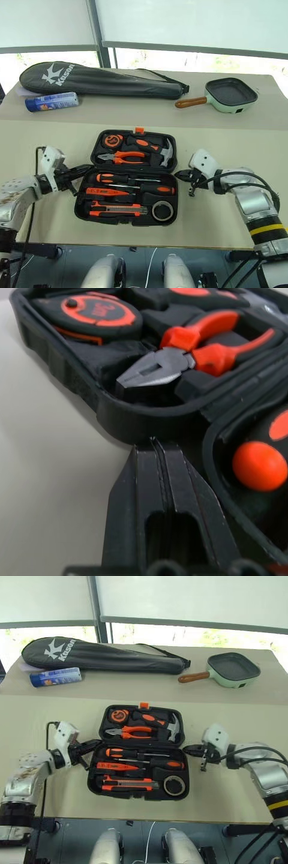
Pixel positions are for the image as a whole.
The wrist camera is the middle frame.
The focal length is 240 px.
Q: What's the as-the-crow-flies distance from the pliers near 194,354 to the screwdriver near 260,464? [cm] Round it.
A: I'd say 7 centimetres.
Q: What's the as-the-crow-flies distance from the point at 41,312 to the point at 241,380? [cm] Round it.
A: I'd say 12 centimetres.
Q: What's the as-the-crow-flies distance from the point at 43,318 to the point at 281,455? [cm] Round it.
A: I'd say 13 centimetres.
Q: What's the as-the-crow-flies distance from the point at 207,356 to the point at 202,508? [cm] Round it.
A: I'd say 10 centimetres.
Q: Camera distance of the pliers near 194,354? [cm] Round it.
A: 13 centimetres.
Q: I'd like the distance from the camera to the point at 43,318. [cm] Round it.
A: About 12 centimetres.
